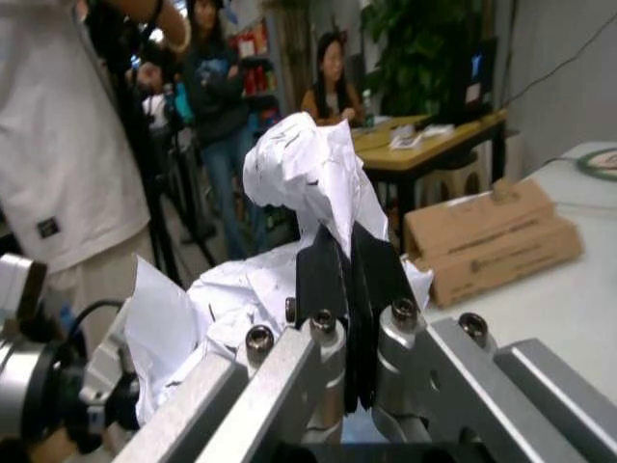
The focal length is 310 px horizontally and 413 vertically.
For the log: distance between pixel (289, 23) and pixel (531, 39), in meters? Answer in JSON.
=> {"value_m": 2.36}
What's the depth of pixel (324, 73) in this frame, in meters? Answer in JSON.
=> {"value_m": 2.10}
How much extra distance from the camera does pixel (475, 82) have compared with pixel (47, 198), in meters? Answer in JSON.
=> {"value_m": 0.81}
Compare pixel (221, 91) with pixel (289, 23): which one is closer to the camera? Answer in JSON.
=> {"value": "pixel (221, 91)"}
Distance of pixel (496, 22) from the lens, in meters? Answer in JSON.
=> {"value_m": 2.30}
Depth estimate for pixel (531, 39), please. Report lengths in meters. Answer in JSON.
=> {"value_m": 2.19}
Give me the direct distance from pixel (324, 73) to pixel (496, 22). Report lengths in meters. Answer in JSON.
=> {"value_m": 1.35}
